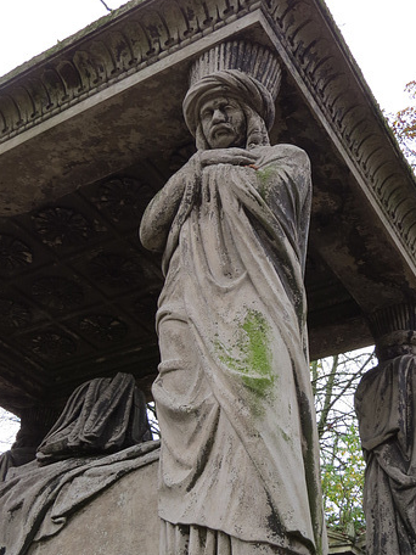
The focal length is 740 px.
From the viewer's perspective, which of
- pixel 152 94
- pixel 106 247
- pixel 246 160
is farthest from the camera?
pixel 106 247

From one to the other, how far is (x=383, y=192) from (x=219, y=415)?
291 centimetres

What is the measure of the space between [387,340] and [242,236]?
2.85 metres

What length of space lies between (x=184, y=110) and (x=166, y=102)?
1.42ft

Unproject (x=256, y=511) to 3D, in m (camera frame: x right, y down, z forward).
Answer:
(0.17, 0.83, 2.58)

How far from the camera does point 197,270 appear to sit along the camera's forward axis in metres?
3.39

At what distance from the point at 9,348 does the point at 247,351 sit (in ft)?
16.1

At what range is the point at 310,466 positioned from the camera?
296 centimetres

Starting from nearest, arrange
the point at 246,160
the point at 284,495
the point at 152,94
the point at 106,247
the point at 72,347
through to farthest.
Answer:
the point at 284,495, the point at 246,160, the point at 152,94, the point at 106,247, the point at 72,347

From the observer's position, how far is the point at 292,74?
168 inches

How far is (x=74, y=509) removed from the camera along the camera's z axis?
4.39 metres

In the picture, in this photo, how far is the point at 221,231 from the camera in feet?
11.4

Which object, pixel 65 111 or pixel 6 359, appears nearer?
pixel 65 111

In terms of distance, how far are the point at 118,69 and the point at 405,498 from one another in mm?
3334

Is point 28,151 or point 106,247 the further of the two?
point 106,247

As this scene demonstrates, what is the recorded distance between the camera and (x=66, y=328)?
23.3ft

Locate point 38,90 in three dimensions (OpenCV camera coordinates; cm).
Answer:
(-107, -118, 478)

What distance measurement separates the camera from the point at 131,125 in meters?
4.66

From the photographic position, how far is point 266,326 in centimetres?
306

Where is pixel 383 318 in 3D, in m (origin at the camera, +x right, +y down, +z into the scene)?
(1.43, 0.33, 5.96)

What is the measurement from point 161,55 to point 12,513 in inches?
117

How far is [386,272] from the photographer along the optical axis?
566 cm

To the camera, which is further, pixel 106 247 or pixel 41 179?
pixel 106 247
